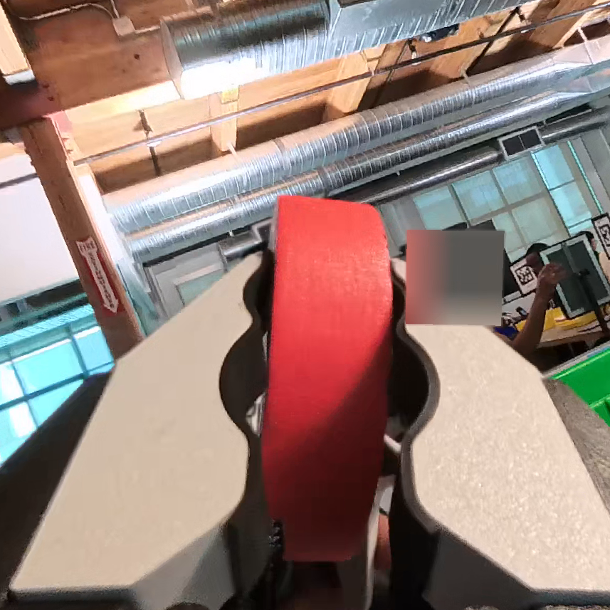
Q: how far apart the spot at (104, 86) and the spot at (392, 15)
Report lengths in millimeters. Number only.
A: 1658
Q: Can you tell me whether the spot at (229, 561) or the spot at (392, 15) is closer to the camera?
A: spot at (229, 561)
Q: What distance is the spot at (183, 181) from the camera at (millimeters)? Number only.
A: 4931
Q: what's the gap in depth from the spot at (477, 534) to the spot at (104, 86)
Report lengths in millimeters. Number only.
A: 3287
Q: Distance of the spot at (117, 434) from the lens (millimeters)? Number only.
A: 84
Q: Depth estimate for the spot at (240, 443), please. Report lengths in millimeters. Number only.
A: 82
